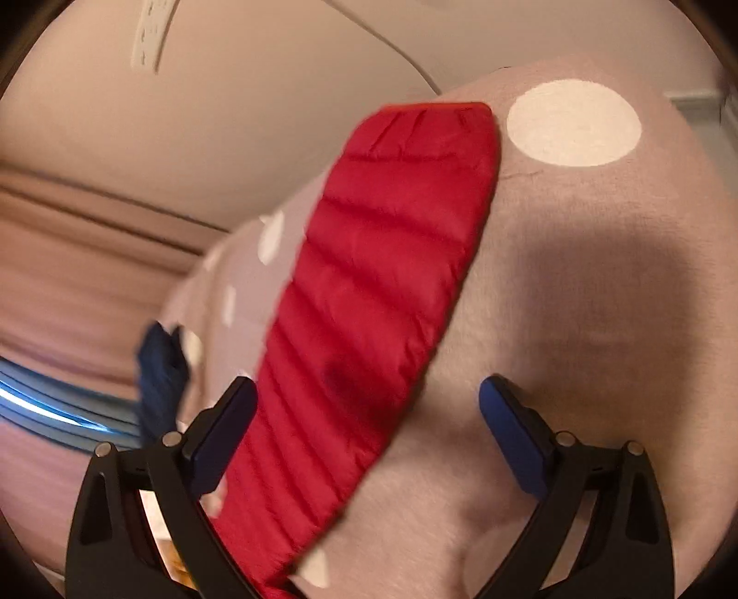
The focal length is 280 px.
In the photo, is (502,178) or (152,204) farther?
(152,204)

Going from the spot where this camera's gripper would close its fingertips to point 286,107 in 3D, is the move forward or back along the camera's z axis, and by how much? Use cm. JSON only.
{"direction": "forward", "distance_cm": 41.8}

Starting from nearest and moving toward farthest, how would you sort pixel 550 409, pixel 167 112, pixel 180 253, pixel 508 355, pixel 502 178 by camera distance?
pixel 550 409 < pixel 508 355 < pixel 502 178 < pixel 167 112 < pixel 180 253

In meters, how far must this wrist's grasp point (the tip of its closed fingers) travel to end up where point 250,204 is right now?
1.102

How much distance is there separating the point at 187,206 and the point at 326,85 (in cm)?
91.6

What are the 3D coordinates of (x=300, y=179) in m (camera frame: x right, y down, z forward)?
(-0.228, -0.404, 0.851)

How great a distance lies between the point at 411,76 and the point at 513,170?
470mm

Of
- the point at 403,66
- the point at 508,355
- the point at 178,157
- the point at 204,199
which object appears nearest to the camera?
the point at 508,355

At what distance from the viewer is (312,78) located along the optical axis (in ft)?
1.491

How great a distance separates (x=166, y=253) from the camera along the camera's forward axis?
42.84 inches

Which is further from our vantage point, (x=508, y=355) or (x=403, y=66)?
(x=403, y=66)

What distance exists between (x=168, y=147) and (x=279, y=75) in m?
0.516

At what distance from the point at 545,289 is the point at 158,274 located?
4.681ft

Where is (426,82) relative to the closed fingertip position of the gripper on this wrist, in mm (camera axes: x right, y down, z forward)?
(114, -483, 311)

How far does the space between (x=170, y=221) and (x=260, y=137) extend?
0.796m

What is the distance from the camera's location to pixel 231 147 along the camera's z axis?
691 mm

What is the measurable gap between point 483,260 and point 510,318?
0.037 m

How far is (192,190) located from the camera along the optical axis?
0.914m

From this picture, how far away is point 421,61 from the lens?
0.386 metres

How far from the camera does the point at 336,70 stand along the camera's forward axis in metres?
0.432

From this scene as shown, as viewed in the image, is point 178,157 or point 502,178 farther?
point 178,157

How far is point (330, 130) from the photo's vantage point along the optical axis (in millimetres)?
625

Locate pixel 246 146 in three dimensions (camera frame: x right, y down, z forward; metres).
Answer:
(-0.367, -0.463, 0.690)

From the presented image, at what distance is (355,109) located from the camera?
549mm

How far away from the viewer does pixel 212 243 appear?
1250mm

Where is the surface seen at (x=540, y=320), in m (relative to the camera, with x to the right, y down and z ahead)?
(0.081, 0.009, 0.117)

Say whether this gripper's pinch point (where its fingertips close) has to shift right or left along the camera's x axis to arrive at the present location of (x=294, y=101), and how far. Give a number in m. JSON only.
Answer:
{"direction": "left", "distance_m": 0.177}
